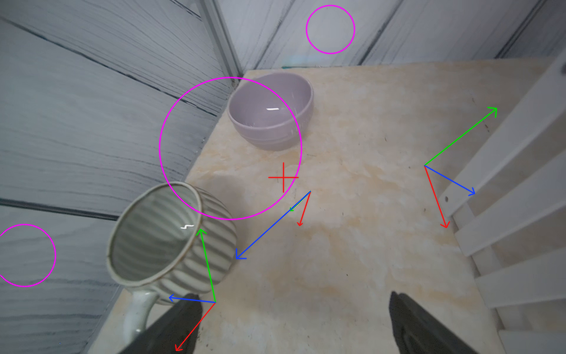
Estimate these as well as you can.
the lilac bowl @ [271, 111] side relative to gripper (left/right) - left
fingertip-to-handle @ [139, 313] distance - 12 centimetres
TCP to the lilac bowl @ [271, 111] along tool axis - 27 centimetres
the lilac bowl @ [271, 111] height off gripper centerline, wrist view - up by 4 centimetres
